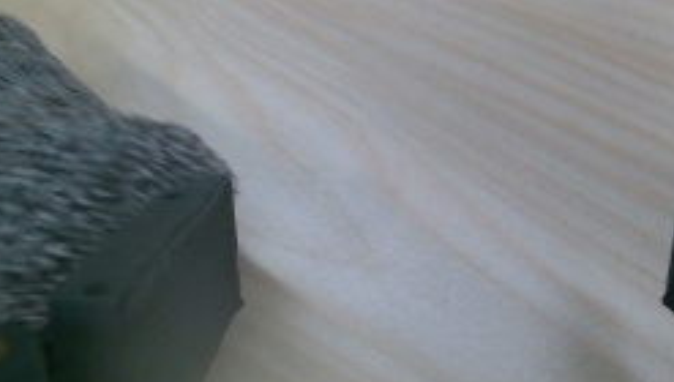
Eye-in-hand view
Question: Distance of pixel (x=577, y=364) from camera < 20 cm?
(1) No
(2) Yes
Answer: 2

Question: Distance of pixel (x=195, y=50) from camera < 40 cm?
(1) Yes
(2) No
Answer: 1

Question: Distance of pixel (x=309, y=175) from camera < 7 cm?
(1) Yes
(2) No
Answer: 2

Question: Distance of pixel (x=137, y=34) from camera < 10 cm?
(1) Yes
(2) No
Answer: 2

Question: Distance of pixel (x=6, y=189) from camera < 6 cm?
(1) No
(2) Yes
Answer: 1

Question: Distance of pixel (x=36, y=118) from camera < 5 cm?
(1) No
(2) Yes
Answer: 1

